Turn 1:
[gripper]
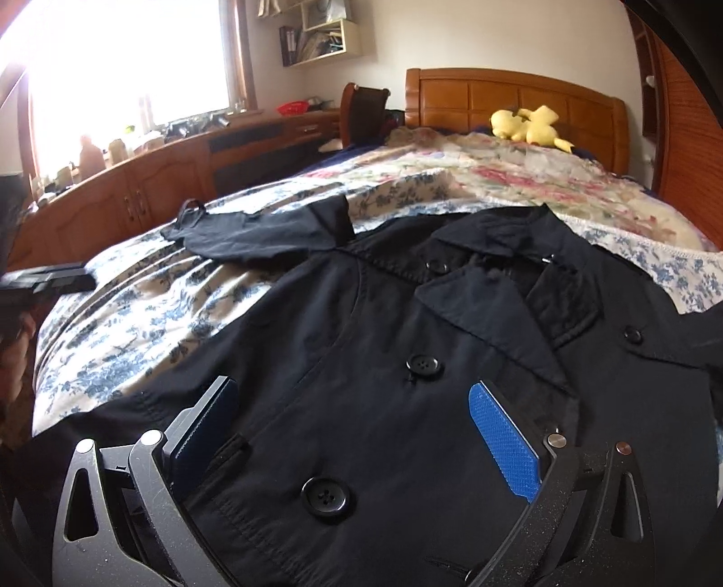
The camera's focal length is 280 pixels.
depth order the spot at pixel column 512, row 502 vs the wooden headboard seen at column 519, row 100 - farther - the wooden headboard seen at column 519, row 100
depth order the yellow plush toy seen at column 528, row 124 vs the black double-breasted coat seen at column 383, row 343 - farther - the yellow plush toy
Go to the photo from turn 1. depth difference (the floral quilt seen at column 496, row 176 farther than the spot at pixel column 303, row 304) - 18.5 in
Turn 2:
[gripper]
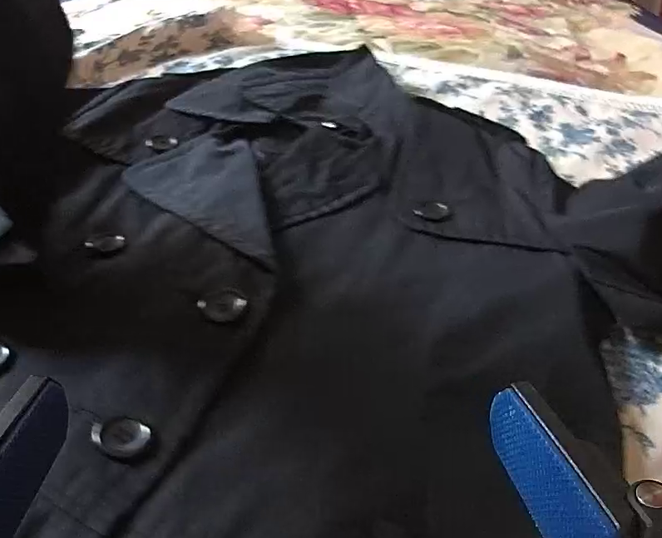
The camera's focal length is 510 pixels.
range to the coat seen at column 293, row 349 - 9.6 in
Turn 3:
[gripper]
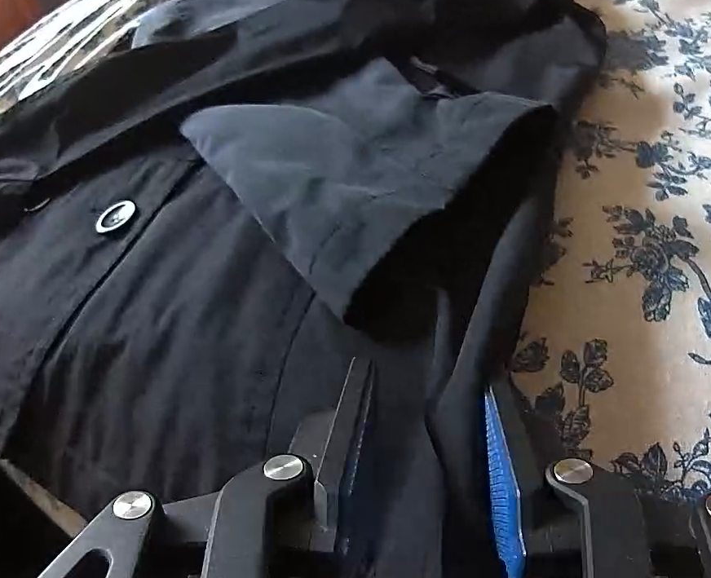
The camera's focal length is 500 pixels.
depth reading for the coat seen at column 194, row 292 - 7.6 in
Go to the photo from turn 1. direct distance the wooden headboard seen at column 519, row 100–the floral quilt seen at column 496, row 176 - 39.7 in
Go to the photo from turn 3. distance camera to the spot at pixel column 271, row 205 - 7.4 in
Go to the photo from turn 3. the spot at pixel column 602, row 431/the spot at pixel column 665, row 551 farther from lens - the spot at pixel column 602, row 431
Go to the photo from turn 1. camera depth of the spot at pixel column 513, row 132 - 41.9 in
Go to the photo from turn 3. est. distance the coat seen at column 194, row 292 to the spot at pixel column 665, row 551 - 7.0 in
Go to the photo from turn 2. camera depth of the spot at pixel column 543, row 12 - 38.5 in
